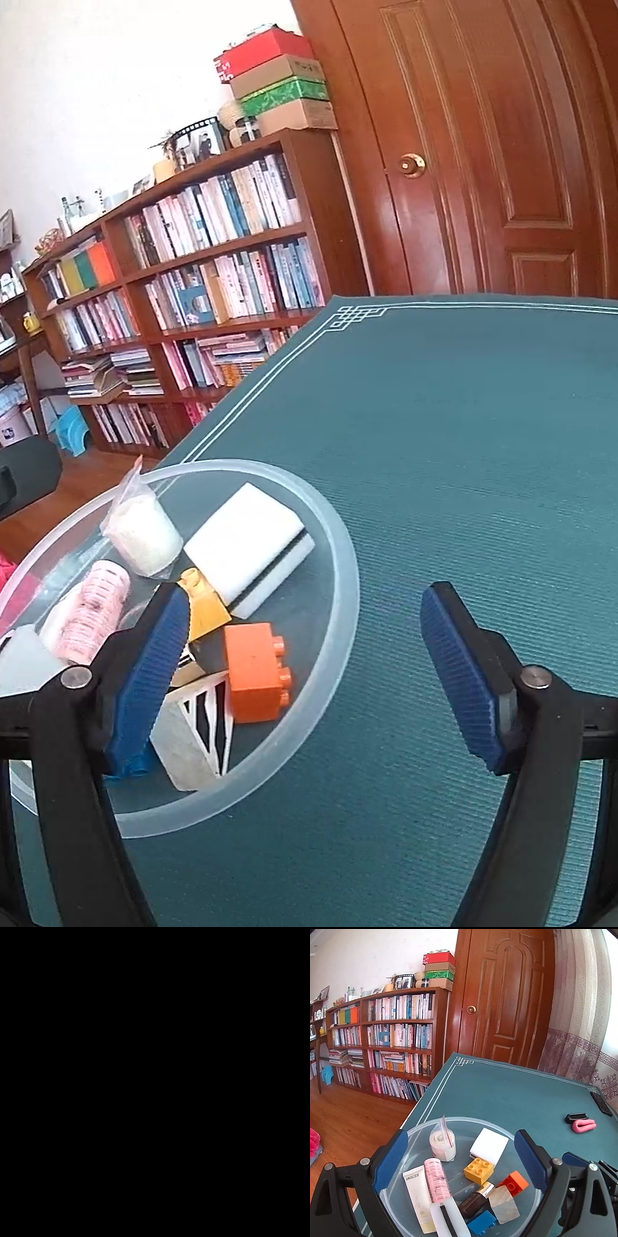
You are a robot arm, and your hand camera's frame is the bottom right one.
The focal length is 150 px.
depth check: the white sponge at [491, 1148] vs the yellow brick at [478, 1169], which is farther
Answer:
the white sponge
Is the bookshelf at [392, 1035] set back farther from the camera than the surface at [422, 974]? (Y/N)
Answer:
Y
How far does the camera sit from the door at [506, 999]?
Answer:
100.3 centimetres
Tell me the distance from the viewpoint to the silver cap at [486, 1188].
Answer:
15.3 centimetres
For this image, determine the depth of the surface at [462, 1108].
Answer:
32.9 centimetres
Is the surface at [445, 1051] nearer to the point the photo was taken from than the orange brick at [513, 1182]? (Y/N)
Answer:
N
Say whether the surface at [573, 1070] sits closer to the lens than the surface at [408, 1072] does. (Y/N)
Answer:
Y
